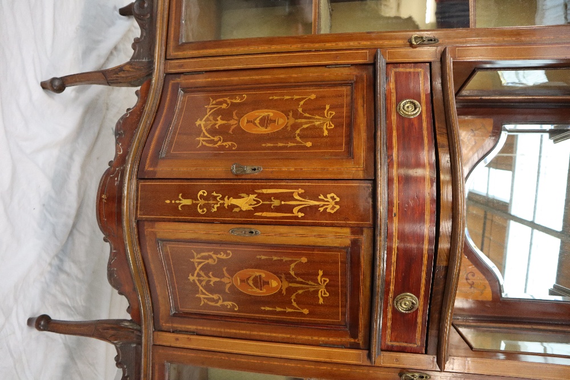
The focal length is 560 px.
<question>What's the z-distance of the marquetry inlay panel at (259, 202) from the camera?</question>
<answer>1.08 m</answer>
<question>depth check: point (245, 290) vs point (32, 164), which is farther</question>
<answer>point (32, 164)</answer>
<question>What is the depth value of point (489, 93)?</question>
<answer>1.25 m</answer>
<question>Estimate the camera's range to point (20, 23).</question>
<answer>1.34 m</answer>
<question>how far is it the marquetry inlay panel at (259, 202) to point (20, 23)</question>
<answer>0.77 m</answer>
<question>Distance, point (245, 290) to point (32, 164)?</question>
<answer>0.64 m</answer>
